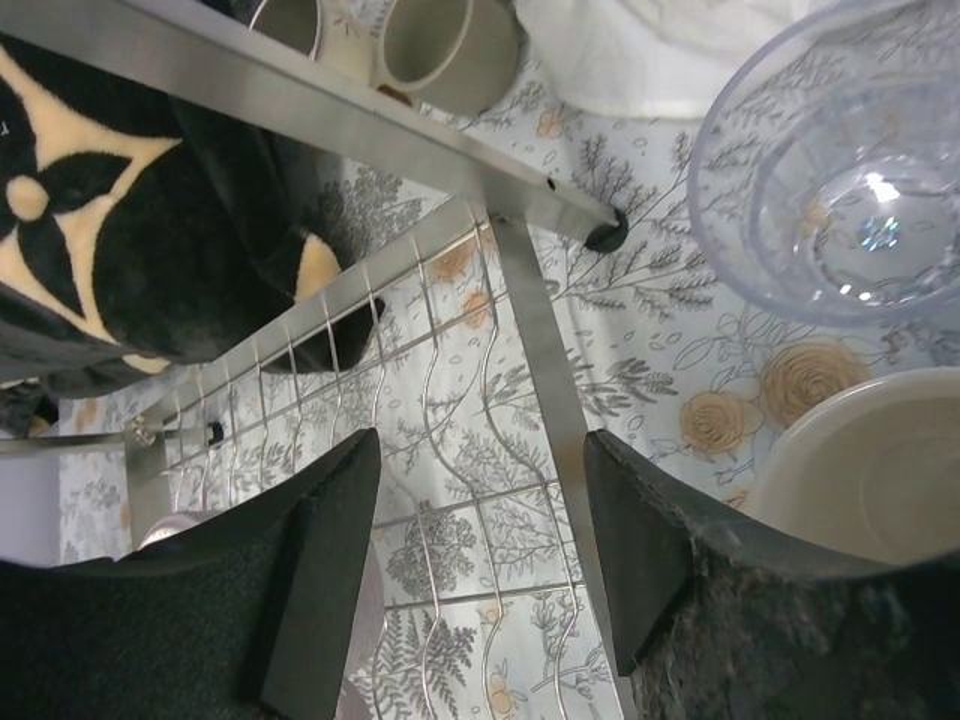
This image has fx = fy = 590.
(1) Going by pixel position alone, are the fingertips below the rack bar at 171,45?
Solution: Yep.
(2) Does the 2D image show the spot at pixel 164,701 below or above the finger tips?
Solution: Below.
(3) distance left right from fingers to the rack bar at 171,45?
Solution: Left by 0.066 m.
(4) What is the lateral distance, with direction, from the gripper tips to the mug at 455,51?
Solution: Left by 0.015 m.
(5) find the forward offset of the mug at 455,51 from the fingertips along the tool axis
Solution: Approx. 0.215 m.
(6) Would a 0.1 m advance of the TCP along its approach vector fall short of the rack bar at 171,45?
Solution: Nope.
